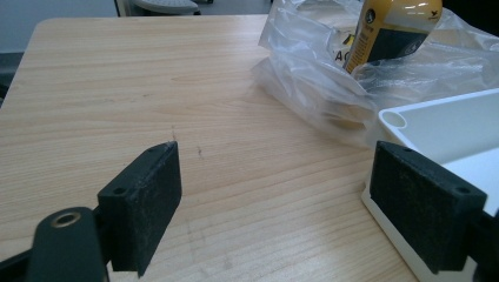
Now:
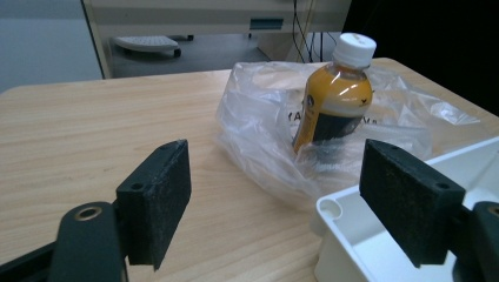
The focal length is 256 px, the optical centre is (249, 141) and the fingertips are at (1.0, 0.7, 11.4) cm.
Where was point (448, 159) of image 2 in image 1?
out of view
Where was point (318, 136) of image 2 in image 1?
[375, 56]
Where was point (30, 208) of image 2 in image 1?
[77, 123]
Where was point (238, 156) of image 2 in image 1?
[283, 82]
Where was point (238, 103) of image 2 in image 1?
[287, 24]
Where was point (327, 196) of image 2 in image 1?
[389, 109]
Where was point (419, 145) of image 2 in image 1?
[490, 68]
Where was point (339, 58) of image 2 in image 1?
out of view
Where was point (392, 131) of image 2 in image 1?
[460, 50]
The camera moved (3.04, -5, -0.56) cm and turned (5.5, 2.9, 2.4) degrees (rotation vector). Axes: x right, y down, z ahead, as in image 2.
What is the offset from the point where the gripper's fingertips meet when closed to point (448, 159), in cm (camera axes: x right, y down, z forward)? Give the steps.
Same point in image 1: out of view, so can't triangulate
Depth ≈ 24.4 cm
Right of the camera ≈ 19.2 cm
Down from the camera ≈ 1.7 cm
Offset = (right, down, depth) - fingertips = (19.2, 1.7, 24.4) - (1.0, 0.7, 11.4) = (18.2, 1.0, 13.0) cm
If I closed now, would that point be between the fingertips? no
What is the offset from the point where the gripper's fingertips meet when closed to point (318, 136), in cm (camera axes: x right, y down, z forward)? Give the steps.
Same point in image 1: (375, 56)
Lens distortion: small
Without the rotation = (375, 56) rotated by (-5.5, -2.9, -2.4) degrees = (353, 79)
Disparity in y = 79 - 136 = -57 px
Pixels from centre = 79 - 141 = -62 px
Depth = (focal length * move down - pixels from centre * move ahead) / disparity = (256 * (-5) - (-62) * (-0.56)) / (-57) = (-1280 - 34.72) / (-57) = -1314.72 / (-57) = 23.1 cm
Right of the camera = (x - centre x) * depth / focal length = (318 - 249) * 23.1 / 256 = 6.2 cm
Down from the camera = (y - centre y) * depth / focal length = (136 - 141) * 23.1 / 256 = -0.5 cm
Offset = (right, down, depth) - fingertips = (6.2, -0.5, 23.1) - (1.0, 0.7, 11.4) = (5.2, -1.2, 11.7) cm
If I closed now, would that point be between the fingertips? no
